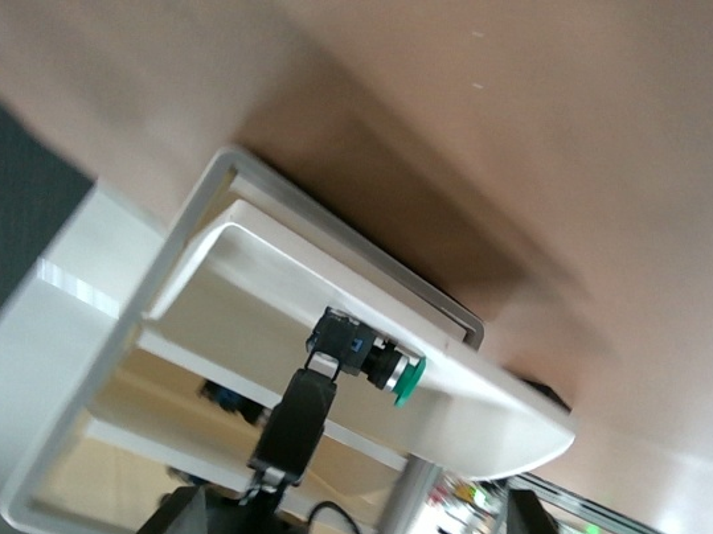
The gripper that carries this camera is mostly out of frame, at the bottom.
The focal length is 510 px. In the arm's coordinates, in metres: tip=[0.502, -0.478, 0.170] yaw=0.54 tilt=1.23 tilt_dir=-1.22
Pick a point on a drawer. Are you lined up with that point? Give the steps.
Drawer: at (357, 284)
Going straight down, the gripper lands at: (549, 111)
Offset right in the picture ≈ -0.053 m
Offset up in the picture ≈ -0.071 m
Picture right, in the arm's axes = (cos(yaw), sin(yaw)) = (cos(0.54), sin(0.54)) = (0.858, 0.514)
Picture up, in the arm's axes = (-sin(yaw), cos(yaw)) = (-0.514, 0.858)
Move = offset right × picture right + offset up × picture up = -0.053 × (0.858, 0.514) + (-0.071) × (-0.514, 0.858) = (-0.009, -0.088) m
Goal = tip + move = (0.502, -0.478) + (-0.009, -0.088) = (0.493, -0.566) m
Length of the move = √((-0.009)² + (-0.088)²) = 0.088 m
Lined up (within 0.02 m)? 0.088 ≥ 0.02, so no
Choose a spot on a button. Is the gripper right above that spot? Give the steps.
Button: at (386, 369)
Going straight down, the gripper lands at: (549, 111)
Offset right in the picture ≈ -0.030 m
Offset up in the picture ≈ -0.169 m
Picture right, in the arm's axes = (cos(yaw), sin(yaw)) = (cos(0.54), sin(0.54)) = (0.858, 0.514)
Picture up, in the arm's axes = (-sin(yaw), cos(yaw)) = (-0.514, 0.858)
Move = offset right × picture right + offset up × picture up = -0.030 × (0.858, 0.514) + (-0.169) × (-0.514, 0.858) = (0.061, -0.160) m
Goal = tip + move = (0.502, -0.478) + (0.061, -0.160) = (0.563, -0.638) m
Length of the move = √(0.061² + (-0.160)²) = 0.171 m
Lined up (within 0.02 m)? 0.171 ≥ 0.02, so no
